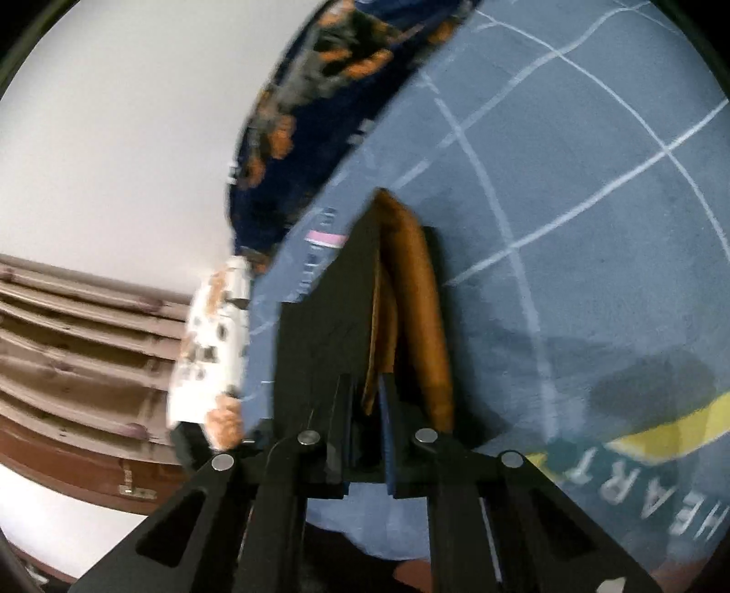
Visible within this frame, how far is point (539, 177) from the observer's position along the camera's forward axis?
0.136m

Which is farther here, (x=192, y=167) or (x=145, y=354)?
(x=145, y=354)

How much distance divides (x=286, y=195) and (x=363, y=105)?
0.207m

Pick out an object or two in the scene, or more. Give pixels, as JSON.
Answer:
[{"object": "black pants", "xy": [319, 328]}]

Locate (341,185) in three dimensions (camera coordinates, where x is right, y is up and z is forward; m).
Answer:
(-0.032, 0.179, 0.377)

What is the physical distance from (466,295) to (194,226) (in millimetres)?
848

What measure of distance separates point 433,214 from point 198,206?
0.725 m

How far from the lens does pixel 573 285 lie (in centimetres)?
11.6

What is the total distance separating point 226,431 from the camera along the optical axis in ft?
2.095

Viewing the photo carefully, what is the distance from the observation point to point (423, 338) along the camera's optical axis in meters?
0.160

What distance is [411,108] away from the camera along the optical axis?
0.263 meters

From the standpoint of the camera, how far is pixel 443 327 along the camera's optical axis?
189 millimetres

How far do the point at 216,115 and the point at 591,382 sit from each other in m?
0.700

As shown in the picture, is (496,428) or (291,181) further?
(291,181)

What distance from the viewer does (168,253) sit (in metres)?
0.815

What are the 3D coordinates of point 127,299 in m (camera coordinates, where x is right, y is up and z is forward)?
(-0.999, 0.040, 0.876)

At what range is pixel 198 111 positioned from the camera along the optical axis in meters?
0.408
